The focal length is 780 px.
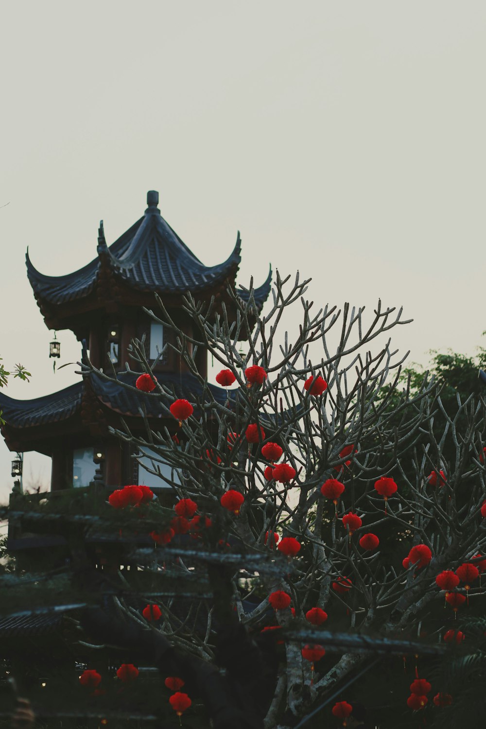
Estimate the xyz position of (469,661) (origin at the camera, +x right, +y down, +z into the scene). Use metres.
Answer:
(1.40, 1.84, 4.84)

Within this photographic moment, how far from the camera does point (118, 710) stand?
9.32ft

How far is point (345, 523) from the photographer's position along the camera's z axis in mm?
6840

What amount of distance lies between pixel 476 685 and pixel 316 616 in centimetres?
158

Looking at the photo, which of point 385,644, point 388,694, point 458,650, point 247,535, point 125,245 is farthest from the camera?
point 125,245

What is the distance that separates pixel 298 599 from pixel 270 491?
1.08 m

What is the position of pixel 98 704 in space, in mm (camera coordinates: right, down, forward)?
(-526, 1237, 2846)

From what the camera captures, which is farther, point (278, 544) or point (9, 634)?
point (9, 634)

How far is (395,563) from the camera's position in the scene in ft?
39.6

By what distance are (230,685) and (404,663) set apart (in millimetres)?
5805

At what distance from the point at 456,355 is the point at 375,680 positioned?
12412 mm

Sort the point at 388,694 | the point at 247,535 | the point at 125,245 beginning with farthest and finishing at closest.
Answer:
the point at 125,245 > the point at 388,694 > the point at 247,535

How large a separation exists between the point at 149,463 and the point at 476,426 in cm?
935

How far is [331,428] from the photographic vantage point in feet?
24.3

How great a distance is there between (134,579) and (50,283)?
14911mm

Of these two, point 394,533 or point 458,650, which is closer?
point 458,650

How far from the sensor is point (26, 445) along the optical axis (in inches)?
668

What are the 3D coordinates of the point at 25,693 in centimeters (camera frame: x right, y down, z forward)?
(-75, 114, 271)

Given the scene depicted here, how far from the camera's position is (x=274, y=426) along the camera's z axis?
267 inches

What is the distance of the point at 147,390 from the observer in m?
7.00

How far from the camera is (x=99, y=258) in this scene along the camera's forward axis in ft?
51.9

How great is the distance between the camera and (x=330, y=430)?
732 cm

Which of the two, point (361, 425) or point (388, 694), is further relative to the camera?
point (388, 694)
